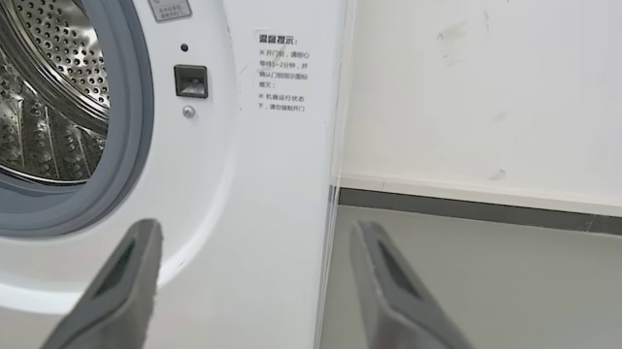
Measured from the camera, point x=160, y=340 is 17.4in away.
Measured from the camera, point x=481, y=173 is 38.4in away.
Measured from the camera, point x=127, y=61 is 12.5in away.
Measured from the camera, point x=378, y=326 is 3.5in away.
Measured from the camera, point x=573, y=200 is 38.1in away.
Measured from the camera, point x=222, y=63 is 12.2in away.
